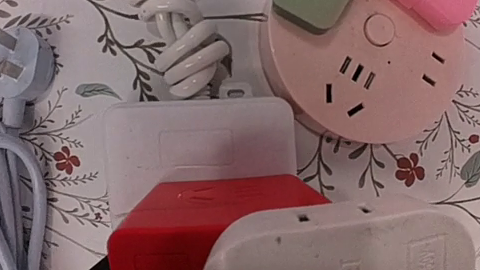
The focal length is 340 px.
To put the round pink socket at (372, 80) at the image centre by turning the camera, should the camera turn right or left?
Right.
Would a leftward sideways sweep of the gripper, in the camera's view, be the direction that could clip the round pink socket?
No.
